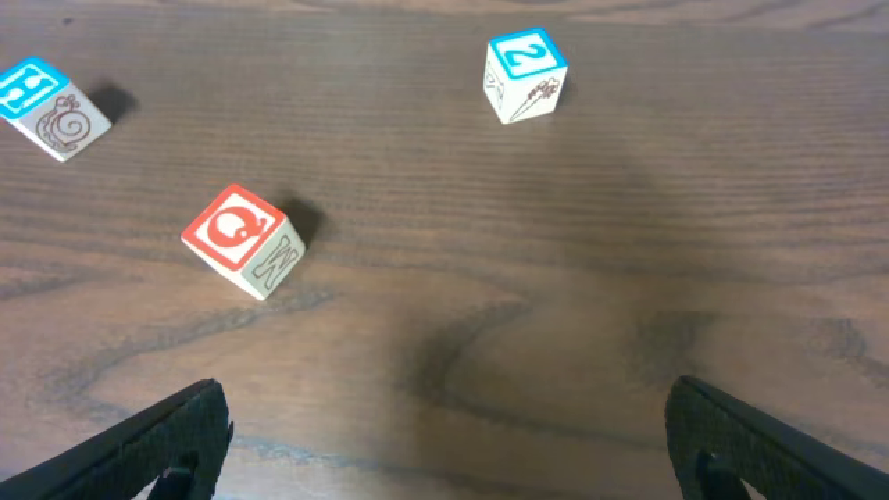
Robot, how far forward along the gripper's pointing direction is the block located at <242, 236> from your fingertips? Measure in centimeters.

9 centimeters.

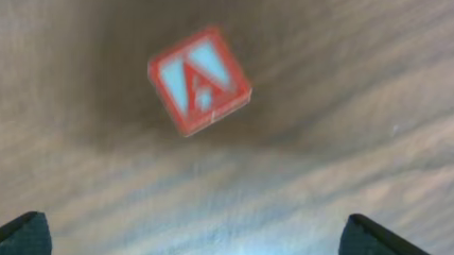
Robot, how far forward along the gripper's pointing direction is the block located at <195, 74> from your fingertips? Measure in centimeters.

5 centimeters.

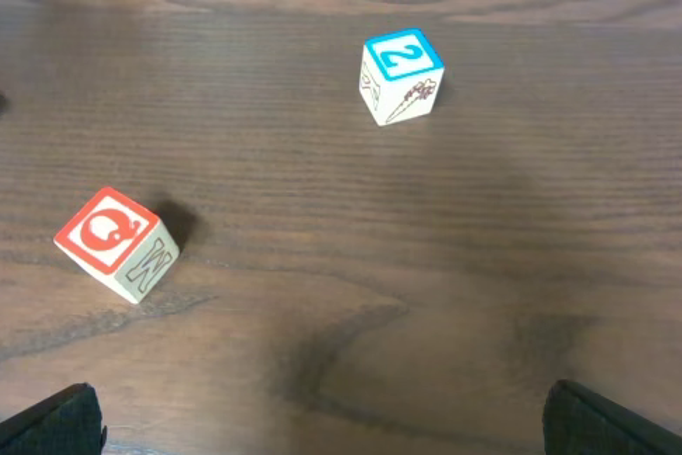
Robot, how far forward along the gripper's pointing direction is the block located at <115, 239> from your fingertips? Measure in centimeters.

9 centimeters.

